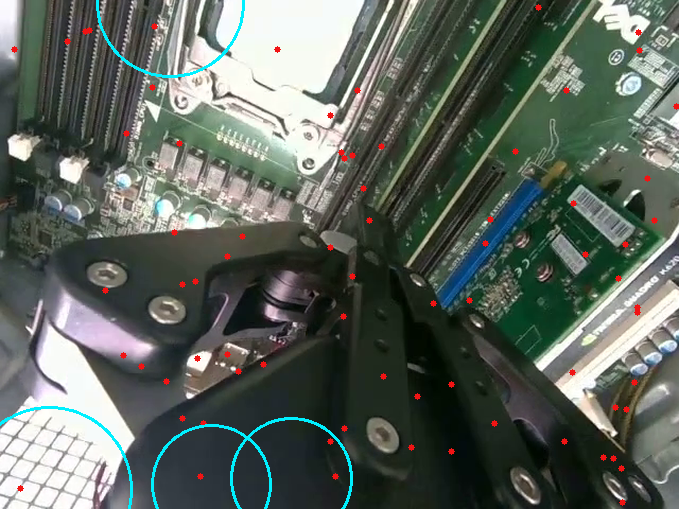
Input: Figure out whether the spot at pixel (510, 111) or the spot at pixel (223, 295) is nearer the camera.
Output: the spot at pixel (223, 295)
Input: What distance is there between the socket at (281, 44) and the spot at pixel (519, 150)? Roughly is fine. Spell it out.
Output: ten centimetres
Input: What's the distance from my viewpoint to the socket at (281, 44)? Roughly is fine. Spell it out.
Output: fifteen centimetres
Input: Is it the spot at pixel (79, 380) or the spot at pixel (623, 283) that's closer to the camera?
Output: the spot at pixel (79, 380)
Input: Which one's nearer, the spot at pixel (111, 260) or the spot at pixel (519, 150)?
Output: the spot at pixel (111, 260)
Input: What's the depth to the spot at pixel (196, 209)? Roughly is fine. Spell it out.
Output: nineteen centimetres
